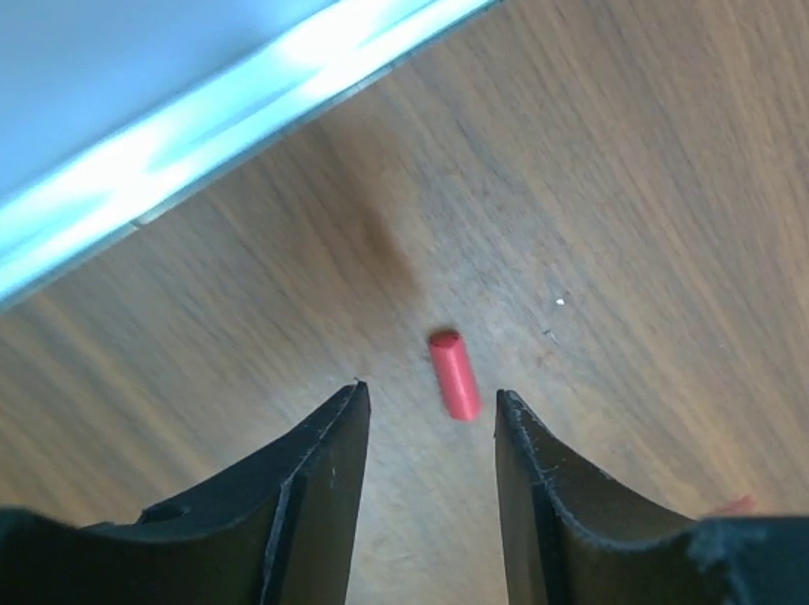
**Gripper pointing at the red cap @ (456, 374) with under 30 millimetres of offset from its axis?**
Nope.

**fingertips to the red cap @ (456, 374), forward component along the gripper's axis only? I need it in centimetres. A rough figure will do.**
4 centimetres.

